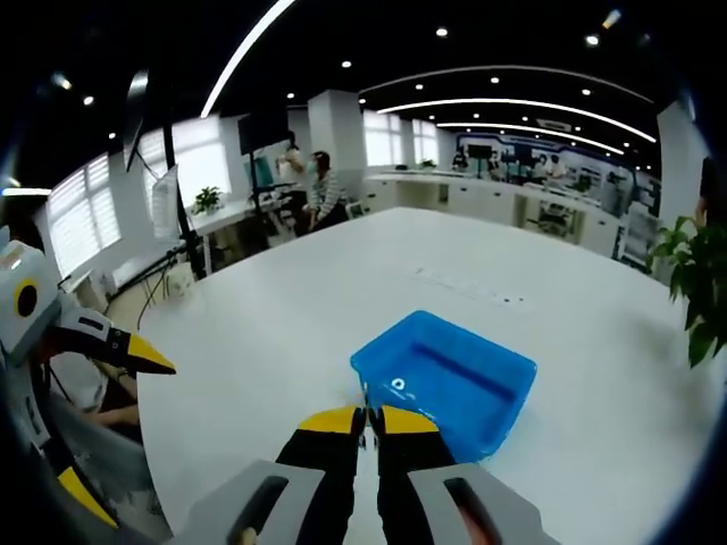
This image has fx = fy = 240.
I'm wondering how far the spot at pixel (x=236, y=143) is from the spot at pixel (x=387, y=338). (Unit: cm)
456.9
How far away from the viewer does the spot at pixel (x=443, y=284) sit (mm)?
460
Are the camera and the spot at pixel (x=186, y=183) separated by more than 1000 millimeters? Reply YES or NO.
YES.
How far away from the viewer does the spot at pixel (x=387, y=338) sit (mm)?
273
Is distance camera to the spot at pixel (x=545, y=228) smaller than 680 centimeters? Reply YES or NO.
YES.
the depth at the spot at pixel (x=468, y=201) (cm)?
232.8
